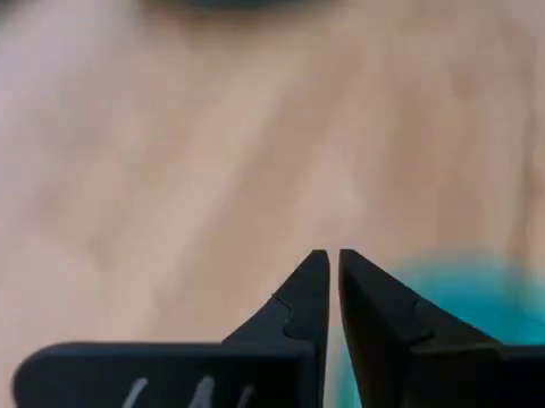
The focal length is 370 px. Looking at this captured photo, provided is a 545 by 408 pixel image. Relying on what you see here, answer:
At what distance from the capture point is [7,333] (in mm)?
220

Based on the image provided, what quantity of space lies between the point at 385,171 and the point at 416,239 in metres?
0.054

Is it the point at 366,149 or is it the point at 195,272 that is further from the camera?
the point at 366,149

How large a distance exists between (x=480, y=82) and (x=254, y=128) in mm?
191

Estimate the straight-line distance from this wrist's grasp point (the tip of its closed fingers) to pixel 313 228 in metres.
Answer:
0.133

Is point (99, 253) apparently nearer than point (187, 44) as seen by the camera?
Yes

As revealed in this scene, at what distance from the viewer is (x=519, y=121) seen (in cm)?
27.2

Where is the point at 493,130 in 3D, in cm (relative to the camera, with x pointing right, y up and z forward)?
(16.9, 5.6, 26.9)

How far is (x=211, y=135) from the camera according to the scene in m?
0.279

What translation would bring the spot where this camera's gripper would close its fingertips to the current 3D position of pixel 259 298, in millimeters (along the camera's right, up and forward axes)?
(-25, -37, 113)

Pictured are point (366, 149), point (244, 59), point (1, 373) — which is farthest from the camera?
point (244, 59)

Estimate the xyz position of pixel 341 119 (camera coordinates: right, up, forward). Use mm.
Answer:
(53, 65, 280)

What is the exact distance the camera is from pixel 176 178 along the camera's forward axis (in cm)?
26.4

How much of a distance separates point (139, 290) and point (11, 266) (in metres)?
0.084

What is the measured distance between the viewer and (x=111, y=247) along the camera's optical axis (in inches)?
9.52

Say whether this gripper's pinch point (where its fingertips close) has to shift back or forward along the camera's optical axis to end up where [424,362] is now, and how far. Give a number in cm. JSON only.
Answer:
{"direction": "back", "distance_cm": 5.9}

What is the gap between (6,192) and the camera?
0.266 meters

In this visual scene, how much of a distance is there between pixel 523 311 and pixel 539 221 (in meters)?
0.065

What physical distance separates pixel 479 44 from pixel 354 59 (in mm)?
115

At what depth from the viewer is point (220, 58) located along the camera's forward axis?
12.45 inches

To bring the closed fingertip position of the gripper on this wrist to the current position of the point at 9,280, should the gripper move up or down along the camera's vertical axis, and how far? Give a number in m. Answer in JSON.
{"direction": "down", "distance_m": 0.027}

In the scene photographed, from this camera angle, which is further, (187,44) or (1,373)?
(187,44)

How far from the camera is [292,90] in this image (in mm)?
297

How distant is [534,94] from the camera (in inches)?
11.17

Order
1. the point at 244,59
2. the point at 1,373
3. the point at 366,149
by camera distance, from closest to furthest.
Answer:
the point at 1,373
the point at 366,149
the point at 244,59

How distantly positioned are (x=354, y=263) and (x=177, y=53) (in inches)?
11.37

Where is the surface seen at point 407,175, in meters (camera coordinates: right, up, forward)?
(0.096, 0.021, 0.255)
